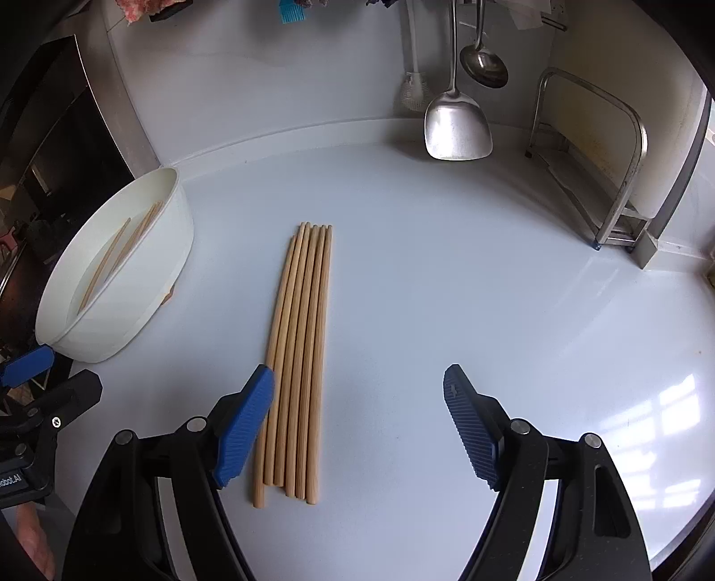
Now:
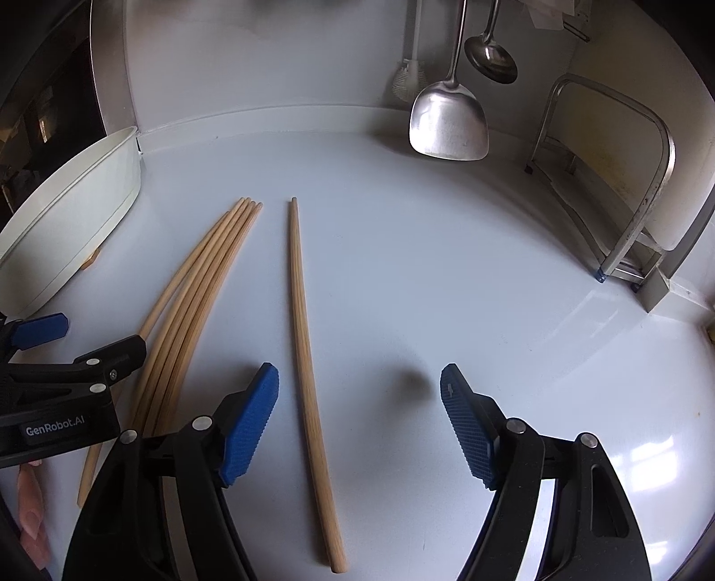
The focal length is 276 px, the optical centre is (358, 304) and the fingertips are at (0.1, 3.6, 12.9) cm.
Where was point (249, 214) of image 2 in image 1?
[316, 237]
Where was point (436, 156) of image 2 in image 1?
[449, 159]
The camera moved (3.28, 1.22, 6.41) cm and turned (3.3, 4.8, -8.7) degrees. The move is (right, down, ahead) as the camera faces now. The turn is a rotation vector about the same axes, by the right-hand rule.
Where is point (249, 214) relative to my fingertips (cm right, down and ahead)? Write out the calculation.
Match in image 1: (316, 237)
Lens distortion: too large to triangulate
Depth ~ 19.7 cm
Right of the camera ~ -8.6 cm
Down from the camera ~ -7.1 cm
From the fingertips = (right, down, depth) - fingertips = (-8.6, -7.1, 19.7) - (0.1, 3.6, 12.9) = (-8.7, -10.7, 6.8) cm
Is that point where the fingertips would close? no
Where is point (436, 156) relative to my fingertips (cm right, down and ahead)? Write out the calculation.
Match in image 1: (449, 159)
Lens distortion: large, but it mostly cancels out here
Without the rotation = (449, 159) rotated by (-3.3, -4.8, 8.7) degrees = (441, 195)
Shift in y = 195 - 156 = 39 px
Pixels from centre = 195 - 304 = -109 px
Depth = (focal length * move down - pixels from centre * move ahead) / shift = (276 * 1.22 - (-109) * 6.41) / 39 = (336.72 - (-698.69)) / 39 = 1035.41 / 39 = 26.5 cm
Right of the camera ~ 8.6 cm
Down from the camera ~ -16.5 cm
From the fingertips = (right, down, depth) - fingertips = (8.6, -16.5, 26.5) - (0.1, 3.6, 12.9) = (8.5, -20.1, 13.6) cm
Is that point where the fingertips would close? no
